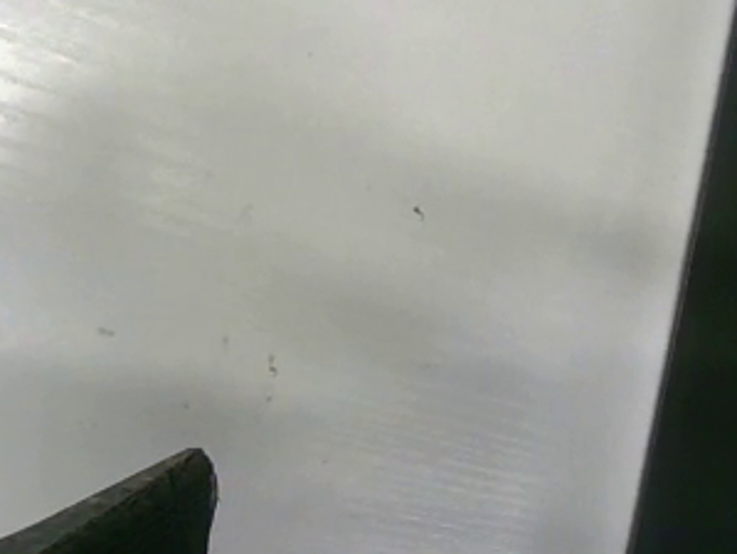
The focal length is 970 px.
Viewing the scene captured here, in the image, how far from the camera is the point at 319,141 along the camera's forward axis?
22.2 cm

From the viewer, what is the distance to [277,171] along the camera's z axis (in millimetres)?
220

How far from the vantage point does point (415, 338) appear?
0.232 metres

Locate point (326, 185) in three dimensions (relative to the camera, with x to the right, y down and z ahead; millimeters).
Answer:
(-9, -20, 223)

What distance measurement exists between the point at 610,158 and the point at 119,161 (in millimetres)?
116

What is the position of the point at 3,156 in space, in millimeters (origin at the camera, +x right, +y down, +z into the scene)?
(-70, -23, 204)

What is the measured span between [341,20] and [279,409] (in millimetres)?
87

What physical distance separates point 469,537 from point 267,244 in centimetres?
8.9

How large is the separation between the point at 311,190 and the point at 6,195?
0.061 m

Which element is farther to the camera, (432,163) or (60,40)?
(432,163)

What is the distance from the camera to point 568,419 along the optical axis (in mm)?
246

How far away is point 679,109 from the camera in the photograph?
249 millimetres

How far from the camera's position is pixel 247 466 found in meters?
0.222

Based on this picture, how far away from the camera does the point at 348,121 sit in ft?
0.733

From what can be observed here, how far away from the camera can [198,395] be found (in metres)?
0.218

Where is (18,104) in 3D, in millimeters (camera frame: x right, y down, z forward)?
(-67, -33, 204)

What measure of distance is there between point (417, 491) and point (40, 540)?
13.6cm

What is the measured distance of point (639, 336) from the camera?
0.822 ft

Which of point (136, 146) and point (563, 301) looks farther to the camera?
point (563, 301)

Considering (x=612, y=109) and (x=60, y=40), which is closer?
(x=60, y=40)

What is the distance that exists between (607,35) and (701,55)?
2.9 centimetres
